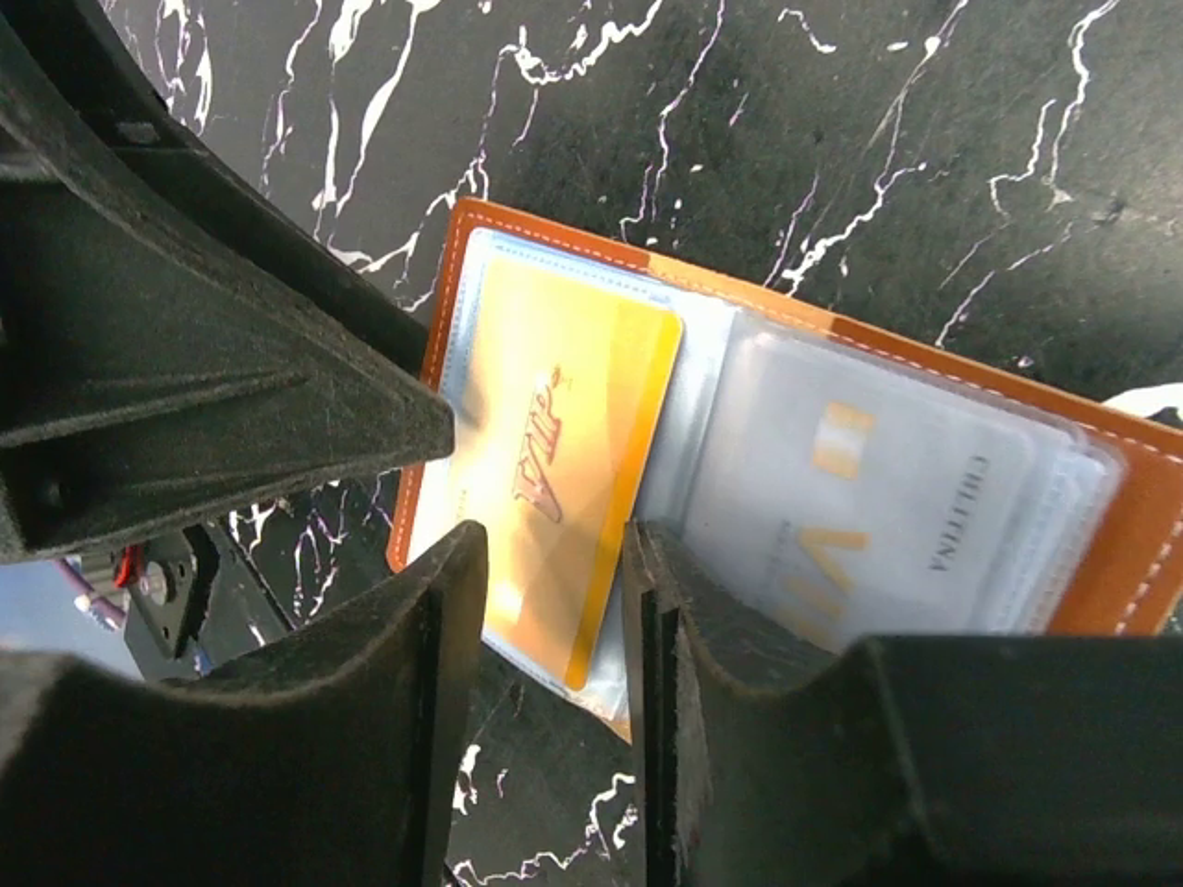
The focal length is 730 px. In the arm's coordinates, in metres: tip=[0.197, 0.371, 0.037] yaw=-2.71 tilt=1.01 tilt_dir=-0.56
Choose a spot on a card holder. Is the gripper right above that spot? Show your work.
Card holder: at (1098, 549)
Where the gripper would land: (574, 527)
Gap right in the picture: about 0.091 m
Gap up in the picture: about 0.006 m (measured in the arm's xy plane; from this camera angle, the point appears below the landing spot)
Picture right, in the arm's axes = (cos(yaw), sin(yaw)) = (cos(-2.71), sin(-2.71)) = (-0.908, -0.418)
Picture up, in the arm's axes = (-sin(yaw), cos(yaw)) = (0.418, -0.908)
Move = gap right * picture right + gap up * picture up = 0.091 * (-0.908, -0.418) + 0.006 * (0.418, -0.908) = (-0.080, -0.043) m
Target = tip + move = (0.197, 0.371) + (-0.080, -0.043) = (0.117, 0.328) m
Length of the move = sqrt((-0.080)^2 + (-0.043)^2) = 0.091 m
Lined up (within 0.02 m)? 0.091 >= 0.02, so no
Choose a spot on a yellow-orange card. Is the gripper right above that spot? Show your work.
Yellow-orange card: at (561, 368)
Where the gripper would land: (574, 527)
Gap right in the picture: about -0.003 m
Gap up in the picture: about 0.033 m
Picture right, in the arm's axes = (cos(yaw), sin(yaw)) = (cos(-2.71), sin(-2.71)) = (-0.908, -0.418)
Picture up, in the arm's axes = (-sin(yaw), cos(yaw)) = (0.418, -0.908)
Move = gap right * picture right + gap up * picture up = -0.003 * (-0.908, -0.418) + 0.033 * (0.418, -0.908) = (0.017, -0.029) m
Target = tip + move = (0.197, 0.371) + (0.017, -0.029) = (0.214, 0.342) m
Length of the move = sqrt(0.017^2 + (-0.029)^2) = 0.034 m
Lined up (within 0.02 m)? 0.034 >= 0.02, so no
